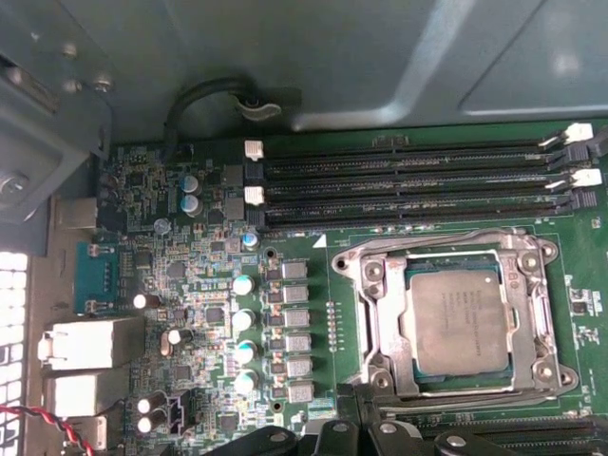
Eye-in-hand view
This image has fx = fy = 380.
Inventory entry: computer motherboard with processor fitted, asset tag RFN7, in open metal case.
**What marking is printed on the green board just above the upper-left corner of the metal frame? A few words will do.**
A solid white triangle

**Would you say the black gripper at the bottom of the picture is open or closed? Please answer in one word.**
Closed

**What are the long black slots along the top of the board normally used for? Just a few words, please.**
Holding computer memory modules

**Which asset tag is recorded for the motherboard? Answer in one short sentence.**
The motherboard's asset tag is RFN7.

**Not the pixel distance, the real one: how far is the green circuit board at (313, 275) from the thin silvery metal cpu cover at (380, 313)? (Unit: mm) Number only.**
34

